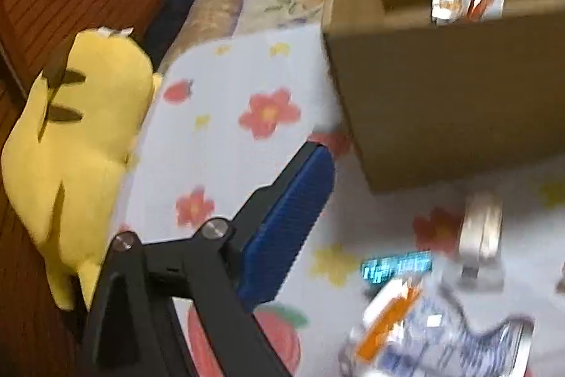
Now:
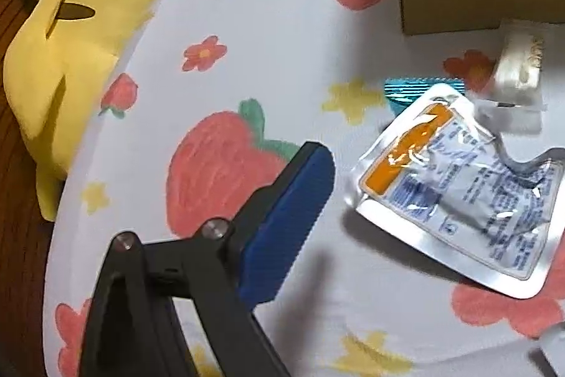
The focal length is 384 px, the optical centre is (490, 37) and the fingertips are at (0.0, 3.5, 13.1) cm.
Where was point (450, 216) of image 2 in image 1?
[427, 376]
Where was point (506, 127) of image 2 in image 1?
[472, 287]
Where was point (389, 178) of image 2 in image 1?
[375, 349]
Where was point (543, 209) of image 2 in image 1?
[504, 366]
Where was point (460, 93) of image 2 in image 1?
[426, 270]
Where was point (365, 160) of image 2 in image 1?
[354, 335]
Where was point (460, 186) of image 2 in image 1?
[432, 356]
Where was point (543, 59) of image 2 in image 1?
[504, 219]
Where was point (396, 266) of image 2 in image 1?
out of view
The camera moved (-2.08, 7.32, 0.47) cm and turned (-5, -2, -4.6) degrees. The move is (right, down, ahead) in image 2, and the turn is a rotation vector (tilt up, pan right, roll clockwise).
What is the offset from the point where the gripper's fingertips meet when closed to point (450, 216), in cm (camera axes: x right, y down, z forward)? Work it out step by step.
Match in image 1: (427, 376)
Lens distortion: too large to triangulate
Estimated depth ~ 13.0 cm
Right of the camera ~ -1.5 cm
Down from the camera ~ 6.6 cm
Offset = (right, down, depth) - fingertips = (-1.5, 6.6, 13.0) - (0.0, 3.5, 13.1) = (-1.5, 3.1, -0.1) cm
Would the fingertips close on that exact spot? no
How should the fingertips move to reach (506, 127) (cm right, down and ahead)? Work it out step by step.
Match in image 1: (472, 287)
Lens distortion: too large to triangulate
Estimated depth ~ 17.9 cm
Right of the camera = (x - centre x) * depth / focal length = (506 - 490) * 17.9 / 384 = 0.7 cm
Down from the camera = (y - centre y) * depth / focal length = (127 - 37) * 17.9 / 384 = 4.2 cm
Offset = (right, down, depth) - fingertips = (0.7, 4.2, 17.9) - (0.0, 3.5, 13.1) = (0.7, 0.7, 4.8) cm
Would the fingertips close on that exact spot? no
